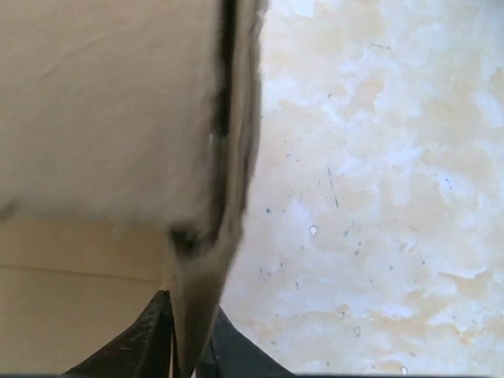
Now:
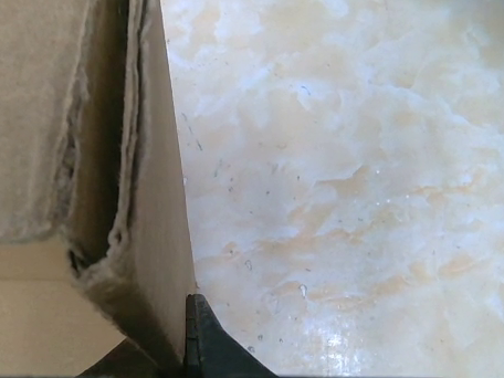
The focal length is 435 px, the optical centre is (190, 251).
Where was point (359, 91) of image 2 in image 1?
[497, 200]
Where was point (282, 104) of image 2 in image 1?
[423, 189]
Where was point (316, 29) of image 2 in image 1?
[470, 131]
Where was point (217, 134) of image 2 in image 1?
[355, 196]
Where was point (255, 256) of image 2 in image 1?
[365, 325]
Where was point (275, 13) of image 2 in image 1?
[435, 104]
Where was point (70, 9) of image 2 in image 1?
out of view
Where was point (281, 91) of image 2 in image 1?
[425, 176]
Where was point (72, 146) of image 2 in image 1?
moved
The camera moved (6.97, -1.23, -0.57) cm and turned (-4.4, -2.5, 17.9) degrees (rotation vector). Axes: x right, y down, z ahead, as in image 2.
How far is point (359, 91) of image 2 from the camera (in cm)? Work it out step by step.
Same point in image 1: (497, 200)
Lens distortion: too large to triangulate
Depth ≈ 23.1 cm
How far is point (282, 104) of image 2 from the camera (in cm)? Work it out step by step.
Same point in image 1: (423, 189)
Lens distortion: small
Without the rotation = (423, 189) rotated by (4.4, 2.5, -17.9) degrees = (416, 78)
Shift in x = 416 − 282 = 134 px
Pixels from centre = 416 − 190 = 226 px
Depth = (focal length × move right − pixels from centre × move ahead) / shift = (435 × 6.97 − 226 × (-0.57)) / 134 = (3031.95 − (-128.82)) / 134 = 3160.77 / 134 = 23.6 cm
